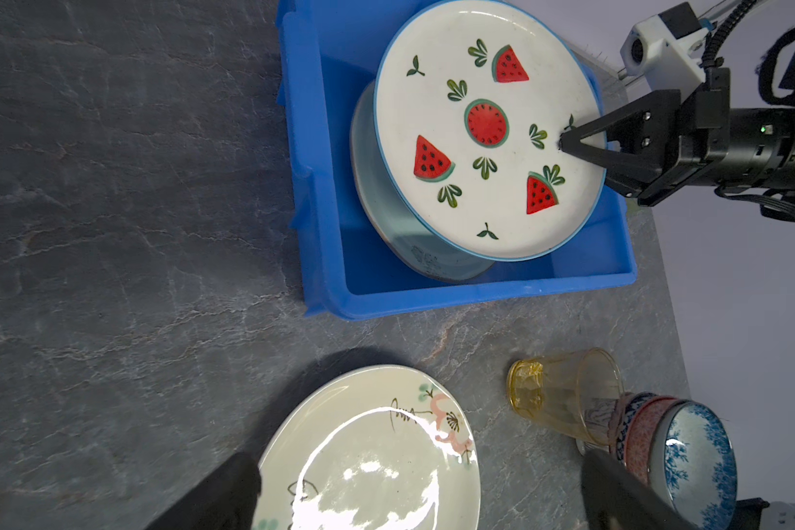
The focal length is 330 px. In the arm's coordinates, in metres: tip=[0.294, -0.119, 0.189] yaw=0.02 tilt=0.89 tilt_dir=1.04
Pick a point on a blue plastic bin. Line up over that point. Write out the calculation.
Blue plastic bin: at (335, 35)
Spot straight below the gripper: (275, 416)
Error right in the image ≈ 0.011 m
Error up in the image ≈ 0.294 m
Image right, in the arm's axes = (cos(yaw), sin(yaw)) = (cos(0.02), sin(0.02)) = (1.000, 0.020)
Image up, in the arm's axes = (-sin(yaw), cos(yaw)) = (-0.020, 1.000)
Move = error right × image right + error up × image up = 0.011 × (1.000, 0.020) + 0.294 × (-0.020, 1.000) = (0.005, 0.294) m
Target = tip + move = (0.294, -0.119) + (0.005, 0.294) = (0.299, 0.175) m
Length of the move = √(0.005² + 0.294²) = 0.294 m
Already lined up (within 0.02 m)? 0.294 ≥ 0.02, so no
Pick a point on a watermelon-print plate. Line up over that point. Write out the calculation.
Watermelon-print plate: at (483, 87)
Spot straight below the gripper: (275, 416)
Error right in the image ≈ 0.121 m
Error up in the image ≈ 0.250 m
Image right, in the arm's axes = (cos(yaw), sin(yaw)) = (cos(0.02), sin(0.02)) = (1.000, 0.020)
Image up, in the arm's axes = (-sin(yaw), cos(yaw)) = (-0.020, 1.000)
Move = error right × image right + error up × image up = 0.121 × (1.000, 0.020) + 0.250 × (-0.020, 1.000) = (0.116, 0.252) m
Target = tip + move = (0.294, -0.119) + (0.116, 0.252) = (0.410, 0.133) m
Length of the move = √(0.116² + 0.252²) = 0.277 m
Already lined up (within 0.02 m)? 0.277 ≥ 0.02, so no
